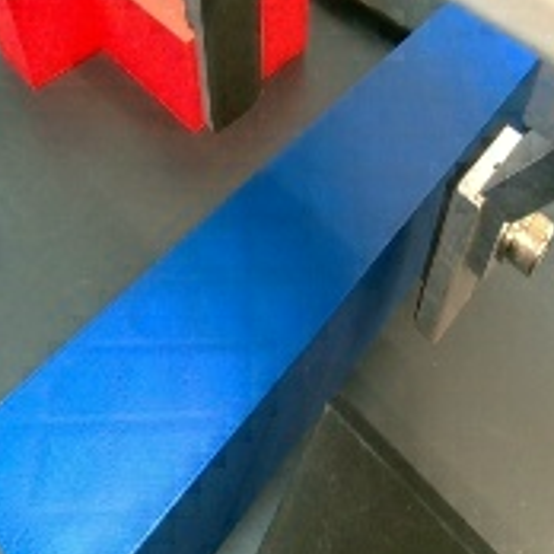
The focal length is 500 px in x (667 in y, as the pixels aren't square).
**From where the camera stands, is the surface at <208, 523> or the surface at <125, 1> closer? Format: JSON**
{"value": "surface at <208, 523>"}

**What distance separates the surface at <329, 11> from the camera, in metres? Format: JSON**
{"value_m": 0.247}

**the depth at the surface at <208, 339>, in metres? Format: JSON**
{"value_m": 0.107}

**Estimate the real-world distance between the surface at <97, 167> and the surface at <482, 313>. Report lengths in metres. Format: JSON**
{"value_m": 0.142}

